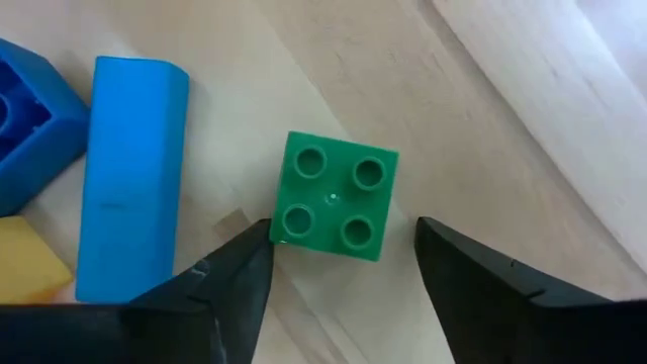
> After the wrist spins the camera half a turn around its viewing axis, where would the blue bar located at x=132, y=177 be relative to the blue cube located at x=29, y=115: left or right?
Left.
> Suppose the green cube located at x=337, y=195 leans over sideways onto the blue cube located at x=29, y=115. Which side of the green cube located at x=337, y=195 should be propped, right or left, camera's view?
Left.
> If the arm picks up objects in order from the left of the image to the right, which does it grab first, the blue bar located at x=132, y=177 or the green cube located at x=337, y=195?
The blue bar.
